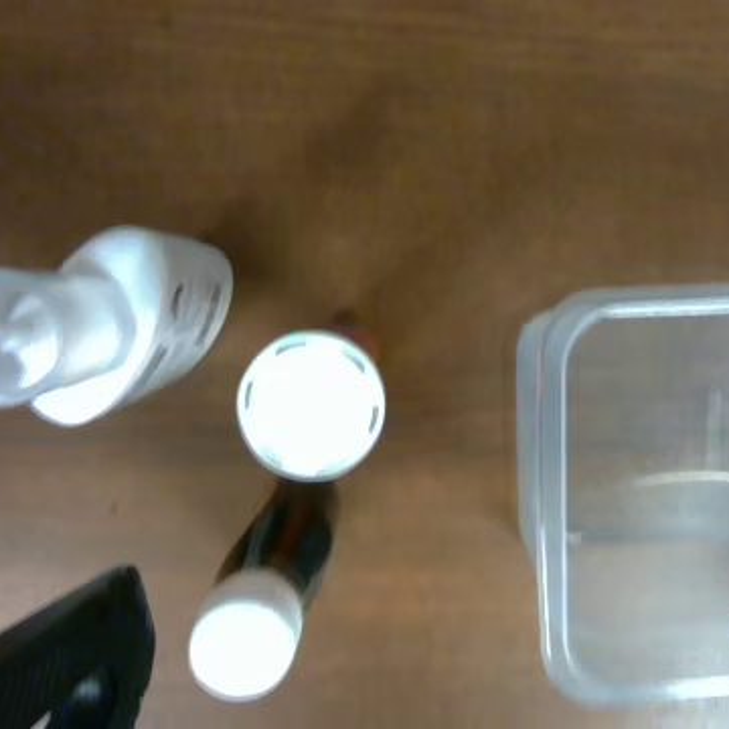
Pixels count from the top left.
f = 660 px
1. If someone said the white cap at (310, 395) is to the right of the white bottle at (67, 341) in this photo, would they be wrong?
no
2. Sweeping a sheet leftward across the whole view, which ends up covered first: the white bottle at (67, 341) or the white cap at (310, 395)?
the white cap
